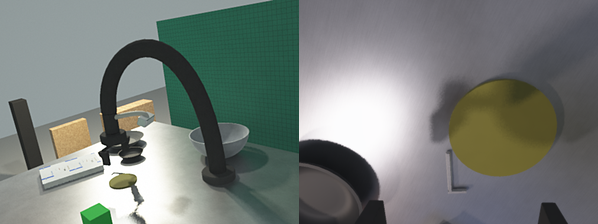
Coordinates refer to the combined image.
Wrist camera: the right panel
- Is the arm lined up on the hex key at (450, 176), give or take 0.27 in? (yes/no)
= no
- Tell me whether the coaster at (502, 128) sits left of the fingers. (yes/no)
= no
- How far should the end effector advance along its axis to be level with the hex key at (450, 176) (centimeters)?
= 5.5
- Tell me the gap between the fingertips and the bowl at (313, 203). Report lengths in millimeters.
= 151
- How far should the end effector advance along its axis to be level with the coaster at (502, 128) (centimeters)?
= 5.5
